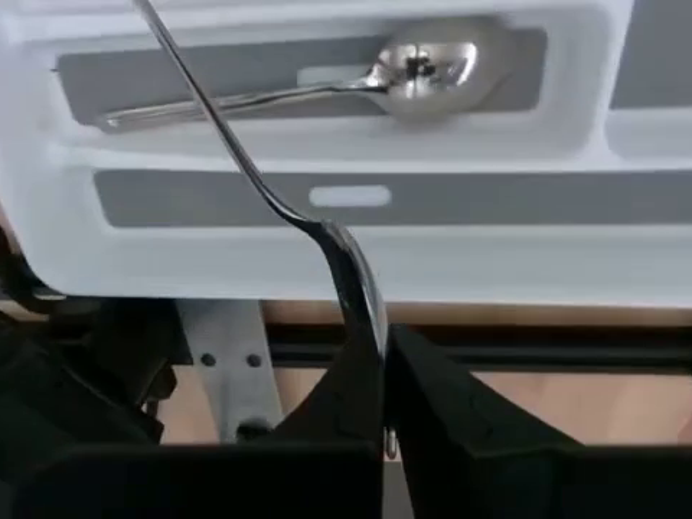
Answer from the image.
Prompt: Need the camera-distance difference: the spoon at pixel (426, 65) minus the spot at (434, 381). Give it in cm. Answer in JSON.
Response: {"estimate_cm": 12.4}

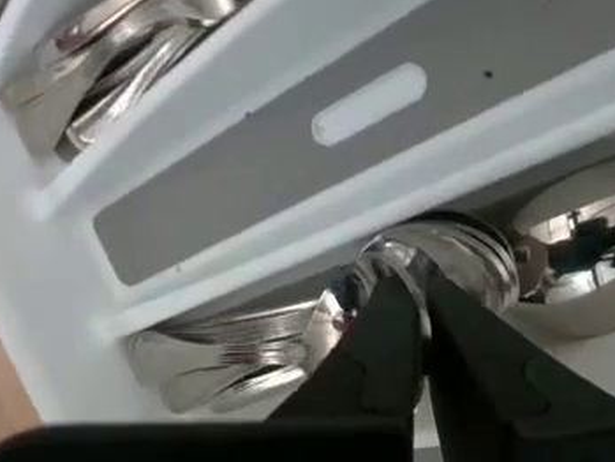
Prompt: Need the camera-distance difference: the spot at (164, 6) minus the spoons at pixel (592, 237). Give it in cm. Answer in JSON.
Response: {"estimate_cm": 3.8}

